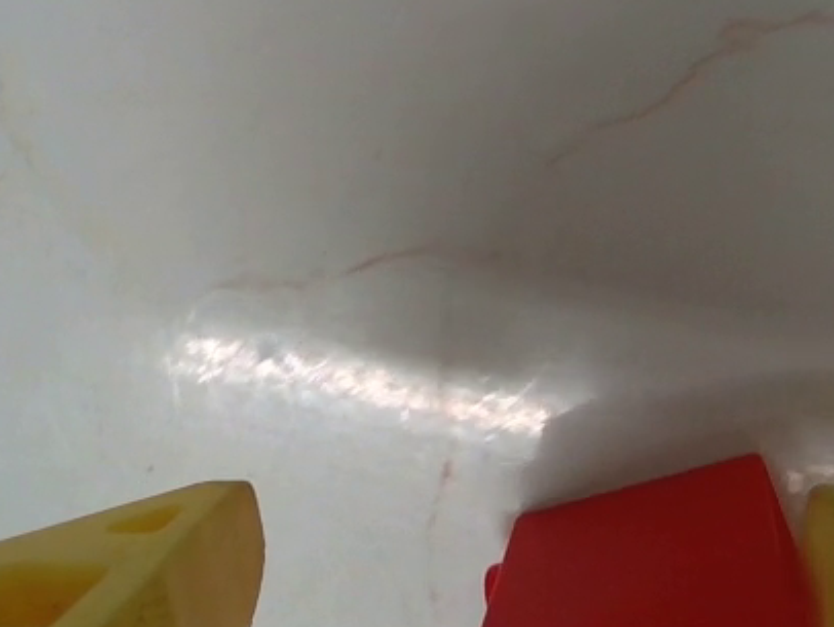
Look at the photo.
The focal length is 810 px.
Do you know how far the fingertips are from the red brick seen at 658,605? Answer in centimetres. 1.9cm.
